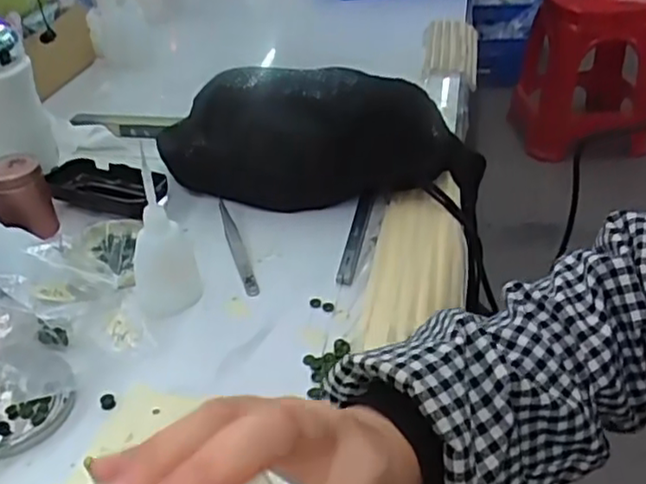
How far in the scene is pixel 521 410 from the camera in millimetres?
330

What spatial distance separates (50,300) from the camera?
451mm

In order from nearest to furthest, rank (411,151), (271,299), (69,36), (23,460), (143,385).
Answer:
1. (23,460)
2. (143,385)
3. (271,299)
4. (411,151)
5. (69,36)

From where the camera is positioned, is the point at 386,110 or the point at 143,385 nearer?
the point at 143,385

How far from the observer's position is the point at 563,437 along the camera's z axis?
34.4cm

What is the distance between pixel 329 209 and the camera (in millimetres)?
596

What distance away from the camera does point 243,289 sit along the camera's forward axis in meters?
0.503

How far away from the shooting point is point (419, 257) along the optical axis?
531mm

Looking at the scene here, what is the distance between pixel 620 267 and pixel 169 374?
27.9cm

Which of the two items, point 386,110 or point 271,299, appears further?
point 386,110

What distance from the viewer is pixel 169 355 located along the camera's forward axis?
1.456 feet

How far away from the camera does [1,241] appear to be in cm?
50.0

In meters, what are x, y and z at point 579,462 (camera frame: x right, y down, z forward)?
(0.136, 0.117, 0.355)

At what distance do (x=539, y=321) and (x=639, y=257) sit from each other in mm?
67

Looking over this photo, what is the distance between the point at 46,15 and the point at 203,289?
469mm

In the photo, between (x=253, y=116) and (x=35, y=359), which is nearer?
(x=35, y=359)

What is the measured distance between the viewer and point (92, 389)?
0.418 meters

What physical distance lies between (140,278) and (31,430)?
0.118 meters

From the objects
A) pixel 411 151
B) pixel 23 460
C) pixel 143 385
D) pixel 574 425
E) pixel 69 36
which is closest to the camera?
pixel 574 425

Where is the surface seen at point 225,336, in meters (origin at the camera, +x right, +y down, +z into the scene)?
(-0.068, 0.066, 0.466)

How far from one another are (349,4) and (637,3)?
4.290ft

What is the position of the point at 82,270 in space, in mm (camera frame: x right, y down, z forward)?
(-175, 21, 487)

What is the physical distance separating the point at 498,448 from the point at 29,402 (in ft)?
0.915
